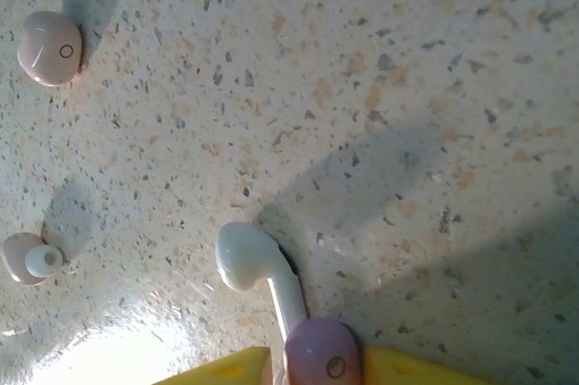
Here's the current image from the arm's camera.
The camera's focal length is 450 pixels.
To drag the pink earbud seen at (49,47) away from the white stemmed earbud seen at (257,268), should I pull it rightward in the picture?
[A] no [B] yes
Answer:
[A] no
Is the list [the pink earbud seen at (49,47), the white stemmed earbud seen at (257,268)] already sorted by image x from smallest to largest, with x growing rightward?
[A] yes [B] no
Answer:
[A] yes
